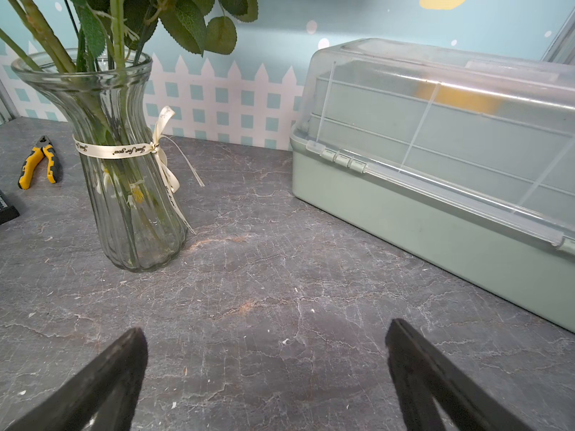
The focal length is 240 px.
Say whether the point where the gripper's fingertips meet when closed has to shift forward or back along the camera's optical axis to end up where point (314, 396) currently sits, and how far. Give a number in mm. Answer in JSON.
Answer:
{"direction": "forward", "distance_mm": 132}

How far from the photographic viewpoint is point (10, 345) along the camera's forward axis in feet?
0.70

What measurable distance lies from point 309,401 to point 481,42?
61.0cm

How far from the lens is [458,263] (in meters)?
0.34

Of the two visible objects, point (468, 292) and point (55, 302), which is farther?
point (468, 292)

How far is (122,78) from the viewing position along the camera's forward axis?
17.9cm

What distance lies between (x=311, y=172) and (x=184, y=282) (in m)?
0.23

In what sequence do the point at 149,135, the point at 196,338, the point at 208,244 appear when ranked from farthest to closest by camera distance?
the point at 208,244 → the point at 196,338 → the point at 149,135

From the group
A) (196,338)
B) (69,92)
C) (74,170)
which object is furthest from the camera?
(74,170)

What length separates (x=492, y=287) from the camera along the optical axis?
0.33 meters

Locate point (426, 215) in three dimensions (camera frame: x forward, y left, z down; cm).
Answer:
(31.6, -16.8, 0.0)

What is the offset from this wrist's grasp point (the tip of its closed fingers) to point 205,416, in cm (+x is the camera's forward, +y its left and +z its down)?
(10.8, 6.1, 11.1)

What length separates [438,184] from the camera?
11.70 inches

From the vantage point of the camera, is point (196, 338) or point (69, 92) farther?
point (196, 338)

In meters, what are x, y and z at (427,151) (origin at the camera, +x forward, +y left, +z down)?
(0.292, -0.157, -0.069)

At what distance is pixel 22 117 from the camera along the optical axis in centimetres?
55.1

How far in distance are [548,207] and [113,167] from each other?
42.7 centimetres

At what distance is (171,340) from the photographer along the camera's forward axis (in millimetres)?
241

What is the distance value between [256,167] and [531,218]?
1.299 feet

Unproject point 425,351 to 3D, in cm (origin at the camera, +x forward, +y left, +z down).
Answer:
(7.8, -4.1, 3.8)

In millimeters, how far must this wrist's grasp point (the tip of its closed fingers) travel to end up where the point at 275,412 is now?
163

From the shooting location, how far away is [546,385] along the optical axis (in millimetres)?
269

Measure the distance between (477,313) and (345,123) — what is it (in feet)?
0.88

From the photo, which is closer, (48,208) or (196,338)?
(196,338)

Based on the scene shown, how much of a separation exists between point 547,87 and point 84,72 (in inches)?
15.34

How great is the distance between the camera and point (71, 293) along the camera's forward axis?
0.845ft

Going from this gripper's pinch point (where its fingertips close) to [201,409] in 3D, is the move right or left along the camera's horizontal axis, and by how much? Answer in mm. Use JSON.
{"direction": "left", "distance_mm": 66}
